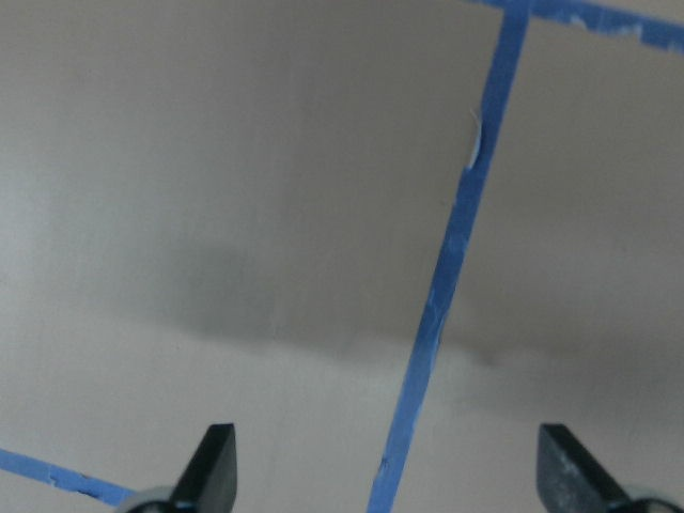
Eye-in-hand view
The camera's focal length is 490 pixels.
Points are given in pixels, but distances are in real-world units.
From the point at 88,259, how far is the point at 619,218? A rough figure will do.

Roughly 8 in

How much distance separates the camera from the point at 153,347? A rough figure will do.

Roughly 8 in

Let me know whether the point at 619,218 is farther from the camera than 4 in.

Yes

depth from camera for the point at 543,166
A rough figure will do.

Roughly 7 in

